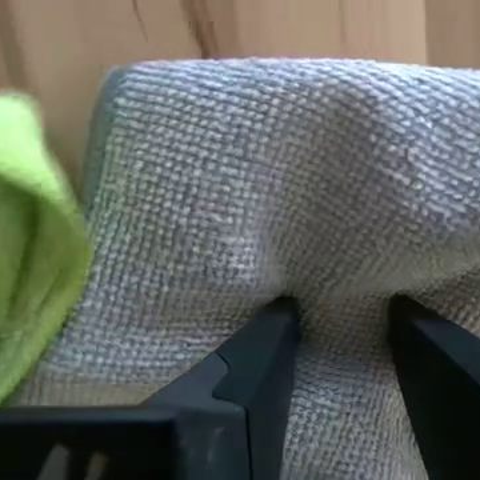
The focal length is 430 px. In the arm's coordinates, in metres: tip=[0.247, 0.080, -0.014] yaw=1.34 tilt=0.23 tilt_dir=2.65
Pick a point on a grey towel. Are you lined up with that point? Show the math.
Grey towel: pixel (336, 314)
Where the gripper would land: (343, 315)
Gap right in the picture: about -0.003 m
Gap up in the picture: about 0.002 m
Picture right, in the arm's axes = (cos(yaw), sin(yaw)) = (cos(1.34), sin(1.34)) = (0.229, 0.973)
Picture up, in the arm's axes = (-sin(yaw), cos(yaw)) = (-0.973, 0.229)
Move = gap right * picture right + gap up * picture up = -0.003 * (0.229, 0.973) + 0.002 * (-0.973, 0.229) = (-0.003, -0.002) m
Goal = tip + move = (0.247, 0.080) + (-0.003, -0.002) = (0.244, 0.078) m
Length of the move = sqrt((-0.003)^2 + (-0.002)^2) = 0.004 m
Lined up (within 0.02 m)? 0.004 < 0.02, so yes
